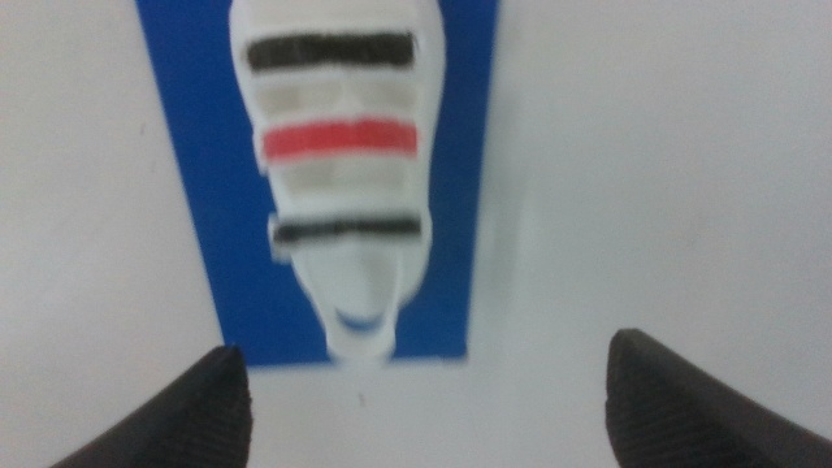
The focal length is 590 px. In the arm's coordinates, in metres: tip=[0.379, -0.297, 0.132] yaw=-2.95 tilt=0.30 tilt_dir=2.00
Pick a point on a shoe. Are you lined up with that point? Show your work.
Shoe: pixel (341, 169)
Going straight down, the gripper lands at: (411, 188)
Gap right in the picture ≈ -0.020 m
Gap up in the picture ≈ 0.008 m
Picture right, in the arm's axes = (cos(yaw), sin(yaw)) = (cos(-2.95), sin(-2.95)) = (-0.982, -0.190)
Picture up, in the arm's axes = (-sin(yaw), cos(yaw)) = (0.190, -0.982)
Move = gap right · picture right + gap up · picture up = -0.020 · (-0.982, -0.190) + 0.008 · (0.190, -0.982) = (0.021, -0.004) m
New position = tip + move = (0.379, -0.297) + (0.021, -0.004) = (0.400, -0.301) m
Distance to move = √(0.021² + (-0.004)²) = 0.021 m
Lined up (within 0.02 m)? 0.021 ≥ 0.02, so no
